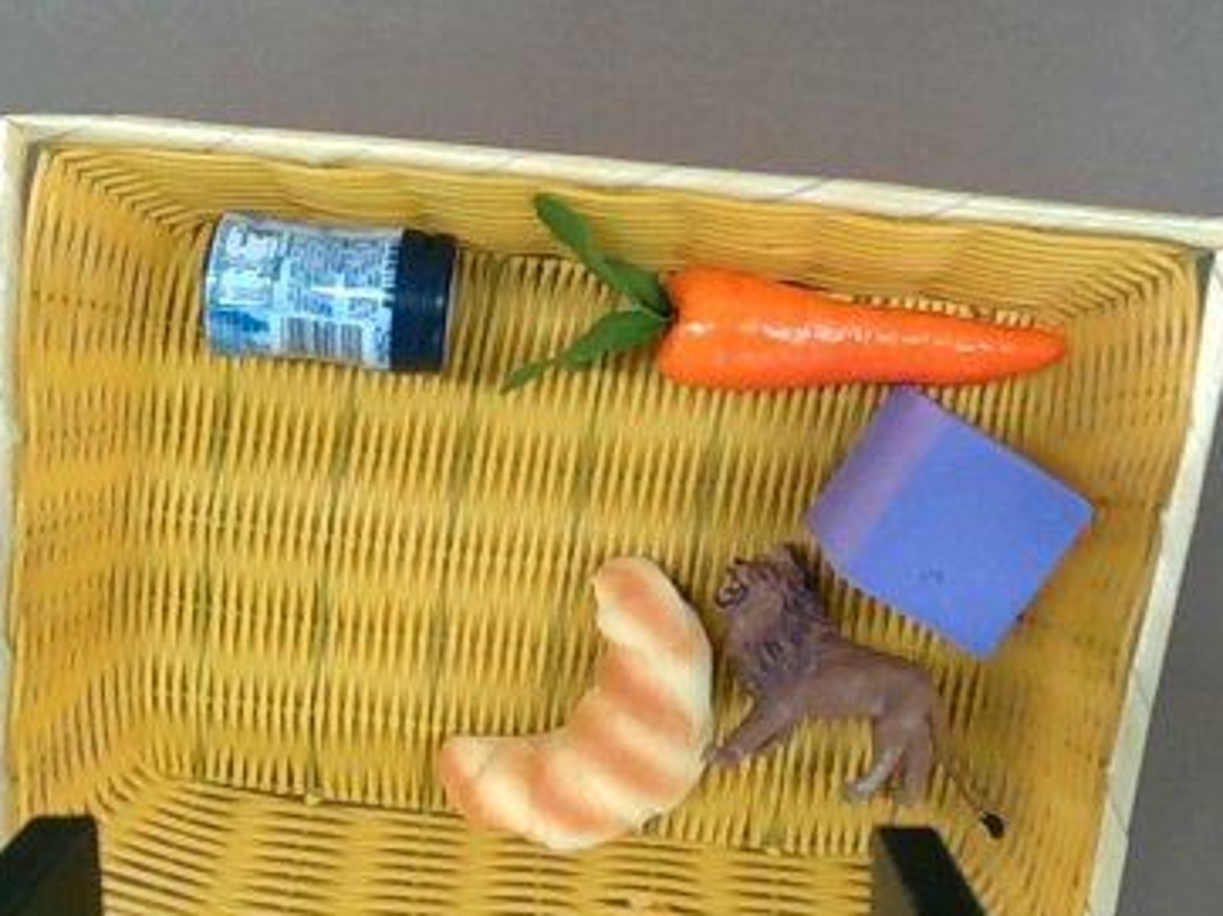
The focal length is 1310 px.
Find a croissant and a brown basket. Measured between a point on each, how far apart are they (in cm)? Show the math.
Croissant: at (572, 785), depth ≈ 46.6 cm
Brown basket: at (282, 572), depth ≈ 48.3 cm
Offset across the image ≈ 13.0 cm
Depth offset = 48.3 − 46.6 = 1.7 cm
Straight-line distance = √(offset across the image² + depth offset²) = √(13.0² + 1.7²) = 13.1 cm
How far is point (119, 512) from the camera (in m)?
0.47
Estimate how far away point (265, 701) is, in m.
0.49
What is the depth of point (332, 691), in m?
0.49
